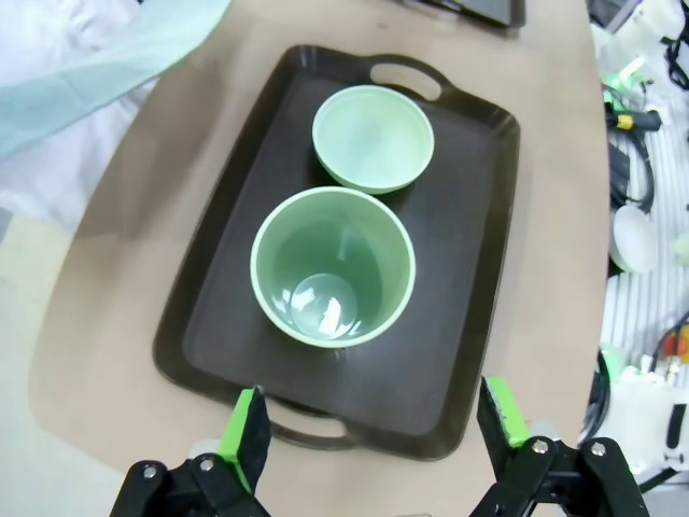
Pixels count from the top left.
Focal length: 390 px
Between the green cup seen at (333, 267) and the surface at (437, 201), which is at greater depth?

surface at (437, 201)

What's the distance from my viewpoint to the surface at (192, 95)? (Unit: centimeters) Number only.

40.8

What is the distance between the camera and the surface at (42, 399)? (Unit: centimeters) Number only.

30.6

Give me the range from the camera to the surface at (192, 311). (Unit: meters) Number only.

0.345

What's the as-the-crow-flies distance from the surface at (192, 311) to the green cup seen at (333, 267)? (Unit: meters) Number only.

0.138

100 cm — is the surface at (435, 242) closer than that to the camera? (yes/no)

Yes.

